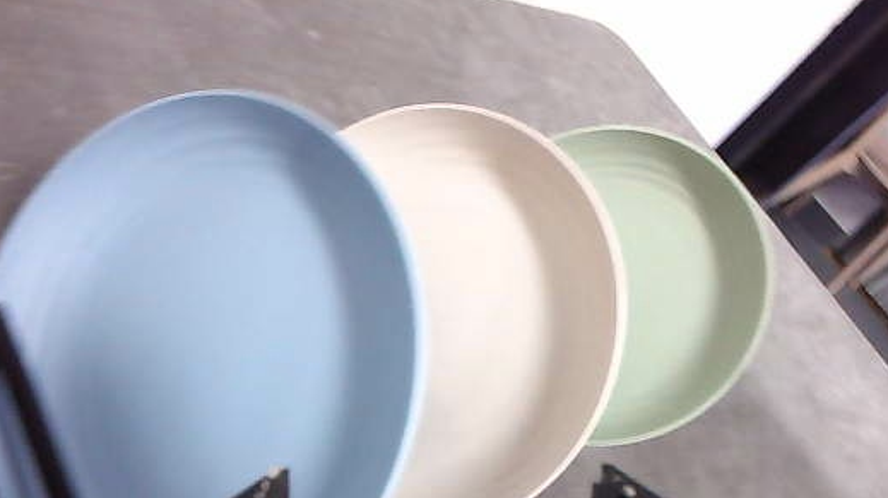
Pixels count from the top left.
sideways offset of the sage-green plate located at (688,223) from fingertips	154 mm right
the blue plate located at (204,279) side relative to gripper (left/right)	left
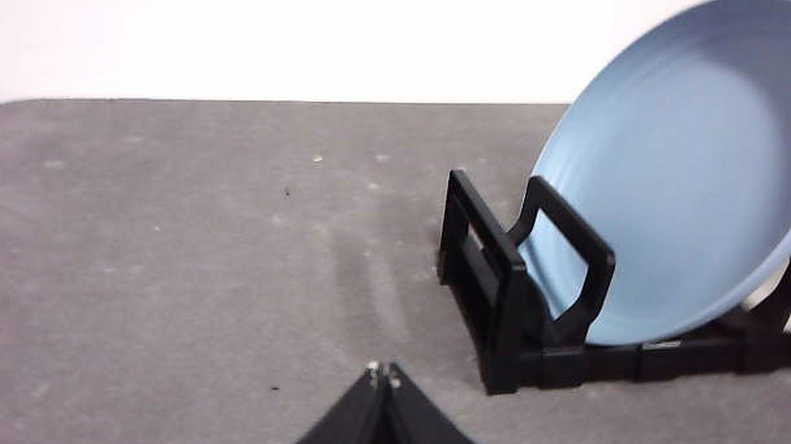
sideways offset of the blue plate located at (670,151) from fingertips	166 mm right
